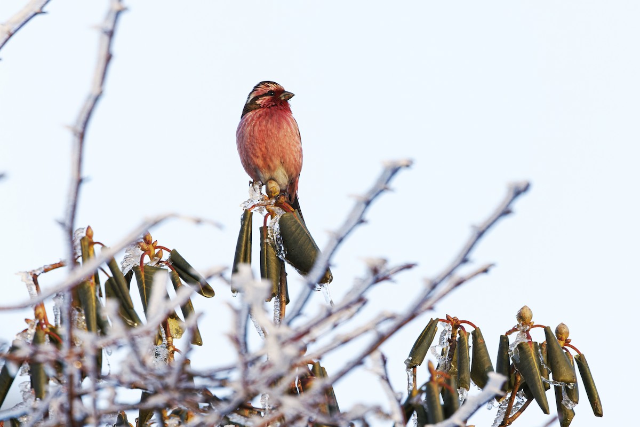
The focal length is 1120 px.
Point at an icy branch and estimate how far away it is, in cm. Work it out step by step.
Pixel: (345, 231)
Edges: (287, 322), (403, 159)
Size in the image = √((403 - 287)² + (322 - 159)²) = 200 px
Real size ≈ 16.5 cm
Depth = focal length · real size / size in the image = 1120 · 16.5 / 200 = 92.4 cm
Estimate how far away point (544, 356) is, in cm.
131.8
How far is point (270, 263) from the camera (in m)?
1.377
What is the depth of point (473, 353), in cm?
131.2
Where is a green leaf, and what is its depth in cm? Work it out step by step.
Pixel: (186, 308)
Edges: (172, 270), (199, 345)
Size in the image = √((199 - 172)² + (345 - 270)²) = 80 px
Real size ≈ 9.1 cm
Depth = focal length · real size / size in the image = 1120 · 9.1 / 80 = 127.4 cm
